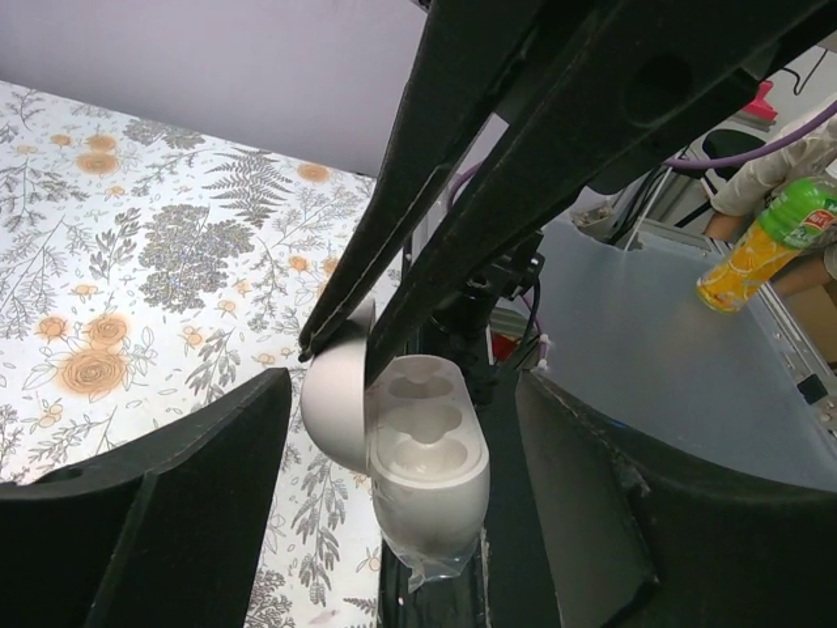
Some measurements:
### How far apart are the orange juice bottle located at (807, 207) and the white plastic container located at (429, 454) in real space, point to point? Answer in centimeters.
67.3 centimeters

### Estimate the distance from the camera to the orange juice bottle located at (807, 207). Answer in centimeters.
57.9 centimeters

